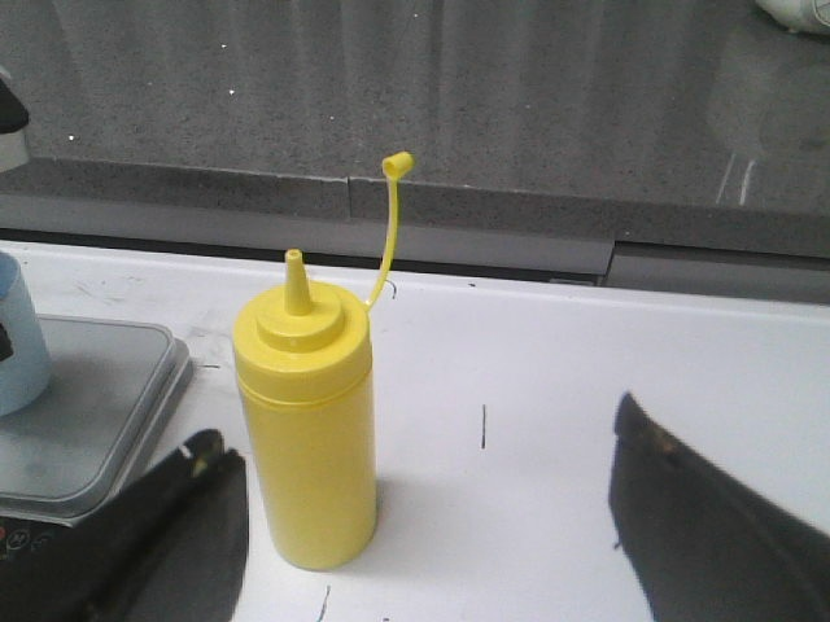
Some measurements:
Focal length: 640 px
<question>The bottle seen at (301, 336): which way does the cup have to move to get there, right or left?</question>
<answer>right</answer>
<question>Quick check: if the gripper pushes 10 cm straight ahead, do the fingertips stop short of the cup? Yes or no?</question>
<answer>Yes.</answer>
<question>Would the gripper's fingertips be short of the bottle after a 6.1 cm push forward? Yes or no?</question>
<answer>Yes.</answer>
